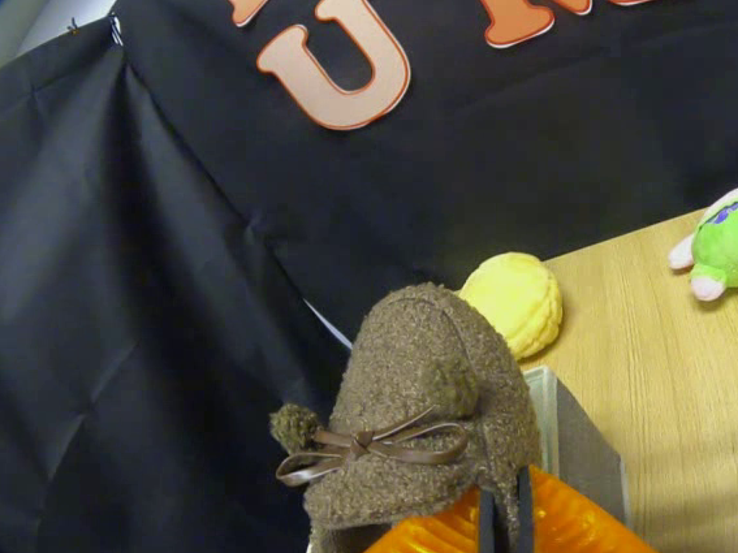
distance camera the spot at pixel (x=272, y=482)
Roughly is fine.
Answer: Around 0.80 m.
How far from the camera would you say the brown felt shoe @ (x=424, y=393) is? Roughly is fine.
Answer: Estimated at 0.14 m.
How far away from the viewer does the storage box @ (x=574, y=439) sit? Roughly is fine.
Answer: Around 0.22 m.
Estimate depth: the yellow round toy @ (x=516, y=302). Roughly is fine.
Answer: Depth: 0.47 m.
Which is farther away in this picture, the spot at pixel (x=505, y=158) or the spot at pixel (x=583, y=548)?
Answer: The spot at pixel (x=505, y=158).
